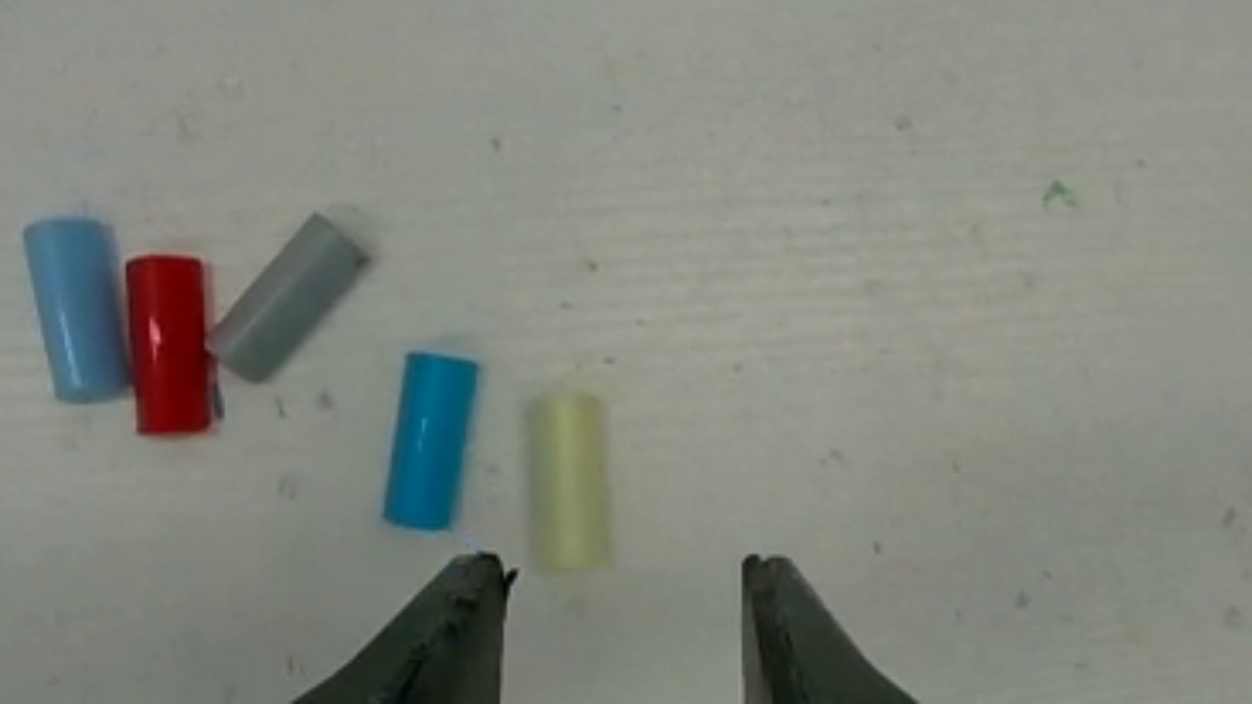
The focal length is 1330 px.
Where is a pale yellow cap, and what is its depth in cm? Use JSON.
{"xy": [569, 488], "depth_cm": 23.0}
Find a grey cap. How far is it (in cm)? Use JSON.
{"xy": [321, 263], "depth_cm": 22.6}
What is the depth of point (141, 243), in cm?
23.2
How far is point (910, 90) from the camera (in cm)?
25.0
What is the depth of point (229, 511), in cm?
23.0
